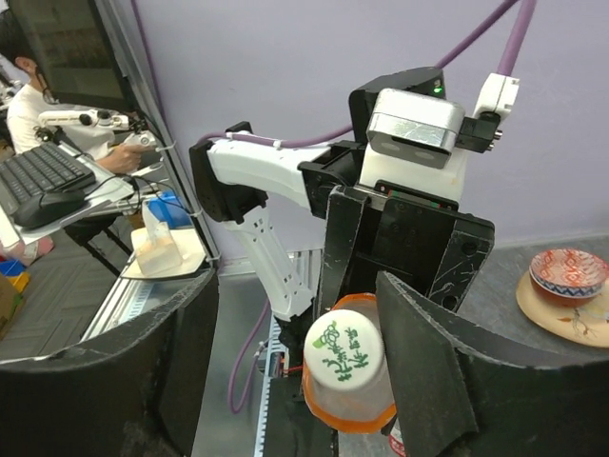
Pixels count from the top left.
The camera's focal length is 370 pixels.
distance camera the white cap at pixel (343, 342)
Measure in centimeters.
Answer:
The camera is 13.4 cm from the white cap at pixel (343, 342).
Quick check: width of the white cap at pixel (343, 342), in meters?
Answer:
Around 0.029 m across.
